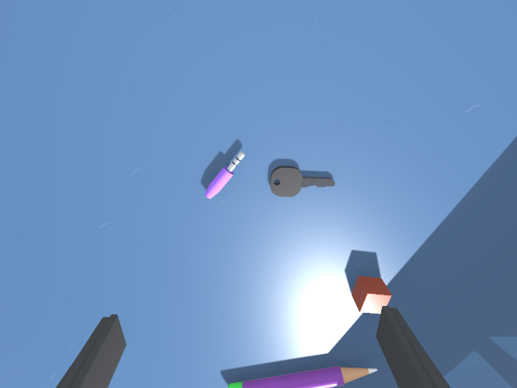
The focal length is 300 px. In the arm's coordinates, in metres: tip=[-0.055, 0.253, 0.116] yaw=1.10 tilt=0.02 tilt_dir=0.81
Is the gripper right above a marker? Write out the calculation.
Marker: at (294, 383)
Spot straight below the gripper: (247, 190)
Gap right in the image ≈ 0.035 m
Gap up in the image ≈ -0.179 m
Image right, in the arm's axes = (cos(yaw), sin(yaw)) = (cos(1.10), sin(1.10)) = (0.454, 0.891)
Image up, in the arm's axes = (-sin(yaw), cos(yaw)) = (-0.891, 0.454)
Move = gap right × image right + gap up × image up = 0.035 × (0.454, 0.891) + (-0.179) × (-0.891, 0.454) = (0.175, -0.050) m
Goal = tip + move = (-0.055, 0.253) + (0.175, -0.050) = (0.120, 0.203) m
Length of the move = √(0.175² + (-0.050)²) = 0.182 m
Lined up (within 0.02 m)? 0.182 ≥ 0.02, so no
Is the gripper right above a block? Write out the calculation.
Block: at (371, 294)
Spot straight below the gripper: (247, 190)
Gap right in the image ≈ 0.084 m
Gap up in the image ≈ -0.075 m
Image right, in the arm's axes = (cos(yaw), sin(yaw)) = (cos(1.10), sin(1.10)) = (0.454, 0.891)
Image up, in the arm's axes = (-sin(yaw), cos(yaw)) = (-0.891, 0.454)
Move = gap right × image right + gap up × image up = 0.084 × (0.454, 0.891) + (-0.075) × (-0.891, 0.454) = (0.105, 0.041) m
Goal = tip + move = (-0.055, 0.253) + (0.105, 0.041) = (0.050, 0.294) m
Length of the move = √(0.105² + 0.041²) = 0.113 m
Lined up (within 0.02 m)? 0.113 ≥ 0.02, so no
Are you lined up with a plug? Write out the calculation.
Plug: at (223, 177)
Spot straight below the gripper: (247, 190)
Gap right in the image ≈ -0.014 m
Gap up in the image ≈ 0.013 m
Image right, in the arm's axes = (cos(yaw), sin(yaw)) = (cos(1.10), sin(1.10)) = (0.454, 0.891)
Image up, in the arm's axes = (-sin(yaw), cos(yaw)) = (-0.891, 0.454)
Move = gap right × image right + gap up × image up = -0.014 × (0.454, 0.891) + 0.013 × (-0.891, 0.454) = (-0.018, -0.007) m
Goal = tip + move = (-0.055, 0.253) + (-0.018, -0.007) = (-0.073, 0.246) m
Length of the move = √((-0.018)² + (-0.007)²) = 0.019 m
Lined up (within 0.02 m)? 0.019 < 0.02, so yes
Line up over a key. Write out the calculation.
Key: at (294, 181)
Spot straight below the gripper: (247, 190)
Gap right in the image ≈ 0.029 m
Gap up in the image ≈ 0.006 m
Image right, in the arm's axes = (cos(yaw), sin(yaw)) = (cos(1.10), sin(1.10)) = (0.454, 0.891)
Image up, in the arm's axes = (-sin(yaw), cos(yaw)) = (-0.891, 0.454)
Move = gap right × image right + gap up × image up = 0.029 × (0.454, 0.891) + 0.006 × (-0.891, 0.454) = (0.008, 0.029) m
Goal = tip + move = (-0.055, 0.253) + (0.008, 0.029) = (-0.047, 0.282) m
Length of the move = √(0.008² + 0.029²) = 0.030 m
Already lined up (within 0.02 m)? 0.030 ≥ 0.02, so no
